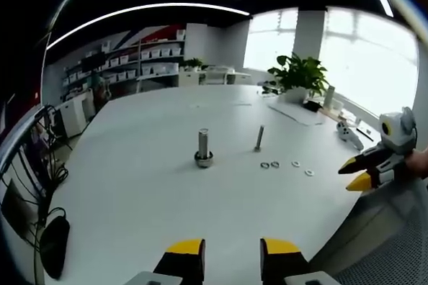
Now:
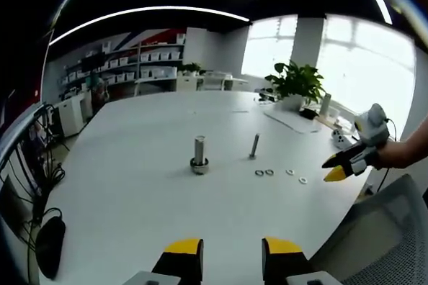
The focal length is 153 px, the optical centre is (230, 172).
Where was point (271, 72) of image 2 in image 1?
[273, 65]
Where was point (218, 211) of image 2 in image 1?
[224, 205]
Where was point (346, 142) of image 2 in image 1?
[352, 134]
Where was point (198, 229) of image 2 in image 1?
[203, 224]
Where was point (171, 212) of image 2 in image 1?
[176, 207]
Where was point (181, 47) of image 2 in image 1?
[182, 43]
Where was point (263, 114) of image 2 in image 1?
[267, 106]
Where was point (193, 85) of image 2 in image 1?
[195, 80]
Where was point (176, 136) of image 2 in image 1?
[180, 130]
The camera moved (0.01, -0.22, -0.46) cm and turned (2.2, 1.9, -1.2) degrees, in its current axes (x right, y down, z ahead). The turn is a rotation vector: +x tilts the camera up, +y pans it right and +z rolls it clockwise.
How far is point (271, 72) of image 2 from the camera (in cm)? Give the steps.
Same point in image 1: (273, 65)
Lens distortion: too large to triangulate
Depth by eye ~ 289.9 cm
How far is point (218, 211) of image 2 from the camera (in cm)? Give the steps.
Same point in image 1: (224, 205)
Lens distortion: small
With the camera's turn undone = (224, 205) rotated by (-2.2, -1.9, 1.2) degrees = (218, 211)
Parallax in x = 218 - 218 = 0 px, too small to triangulate
Depth by eye ~ 22.3 cm
